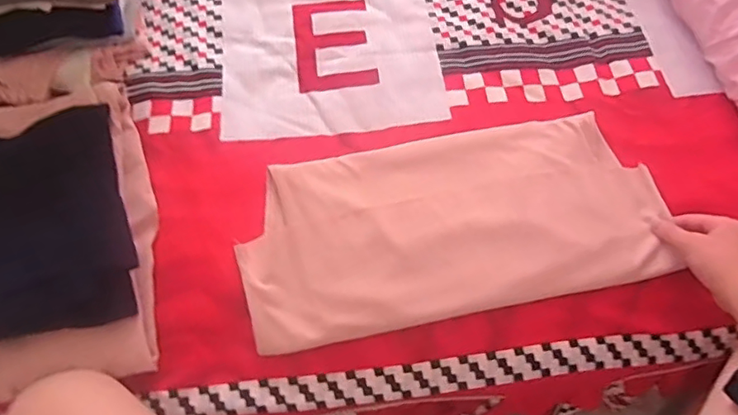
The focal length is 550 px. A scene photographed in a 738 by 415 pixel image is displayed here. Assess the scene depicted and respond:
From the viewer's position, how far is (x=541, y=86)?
741 mm

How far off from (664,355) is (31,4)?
841 mm

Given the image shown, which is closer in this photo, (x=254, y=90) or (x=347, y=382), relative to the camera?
(x=347, y=382)

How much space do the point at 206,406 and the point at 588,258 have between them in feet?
1.478

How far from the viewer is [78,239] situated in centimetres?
55.8

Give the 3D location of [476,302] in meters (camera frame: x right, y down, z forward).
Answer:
(0.119, 0.104, 0.607)

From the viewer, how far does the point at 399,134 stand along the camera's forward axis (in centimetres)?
70.4

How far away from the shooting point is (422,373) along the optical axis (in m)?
0.606

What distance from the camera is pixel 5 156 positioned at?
0.544 meters

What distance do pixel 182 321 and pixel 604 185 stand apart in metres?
0.514

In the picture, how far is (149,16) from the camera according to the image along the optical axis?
78.1 cm

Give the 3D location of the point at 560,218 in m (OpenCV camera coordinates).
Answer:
(0.221, 0.013, 0.635)

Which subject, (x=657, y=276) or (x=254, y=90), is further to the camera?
(x=254, y=90)

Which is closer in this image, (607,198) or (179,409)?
(179,409)

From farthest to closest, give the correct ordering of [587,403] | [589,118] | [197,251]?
[587,403], [589,118], [197,251]

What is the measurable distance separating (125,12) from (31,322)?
1.377ft

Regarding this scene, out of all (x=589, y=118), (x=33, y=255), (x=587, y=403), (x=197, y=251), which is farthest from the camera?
(x=587, y=403)

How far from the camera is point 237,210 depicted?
636mm

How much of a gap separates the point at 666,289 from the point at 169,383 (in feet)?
1.834

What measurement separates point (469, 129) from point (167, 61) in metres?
0.412

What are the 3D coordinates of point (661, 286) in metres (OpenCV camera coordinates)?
(0.332, 0.090, 0.625)

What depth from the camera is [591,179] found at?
66.7 cm

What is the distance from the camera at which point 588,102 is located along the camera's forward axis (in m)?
0.729
